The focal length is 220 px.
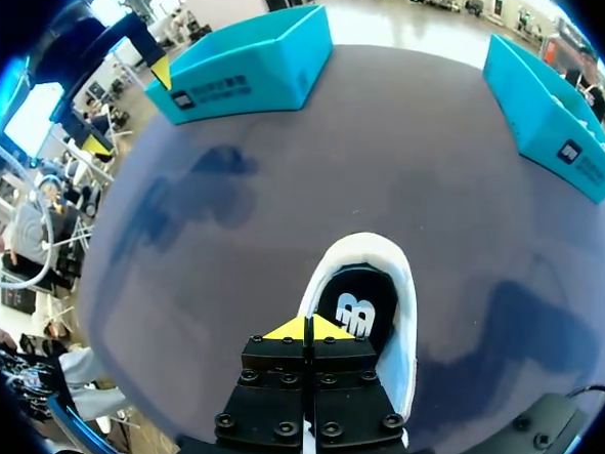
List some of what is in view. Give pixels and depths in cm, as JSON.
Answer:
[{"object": "black insole", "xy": [357, 306], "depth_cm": 13.5}]

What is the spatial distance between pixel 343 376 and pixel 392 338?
78mm

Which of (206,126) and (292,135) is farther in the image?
(206,126)

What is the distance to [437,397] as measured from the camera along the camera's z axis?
14.7 centimetres

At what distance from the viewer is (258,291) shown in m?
0.243

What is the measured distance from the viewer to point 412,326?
11.4 cm

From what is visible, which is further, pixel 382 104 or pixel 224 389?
pixel 382 104

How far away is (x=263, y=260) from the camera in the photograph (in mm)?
255

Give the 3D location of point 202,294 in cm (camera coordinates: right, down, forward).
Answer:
(-13.6, 9.0, 25.9)

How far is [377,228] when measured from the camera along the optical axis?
23.6 centimetres

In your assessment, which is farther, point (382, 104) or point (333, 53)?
point (333, 53)

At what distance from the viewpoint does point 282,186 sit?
287mm

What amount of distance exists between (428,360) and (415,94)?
0.414m

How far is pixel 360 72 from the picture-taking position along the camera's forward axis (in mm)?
353

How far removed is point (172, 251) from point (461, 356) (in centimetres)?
42.3

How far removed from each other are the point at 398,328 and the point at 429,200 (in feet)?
0.578

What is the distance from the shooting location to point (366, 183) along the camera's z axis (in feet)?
0.850

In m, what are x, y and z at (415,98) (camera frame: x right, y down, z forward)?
(0.197, -0.232, 0.297)
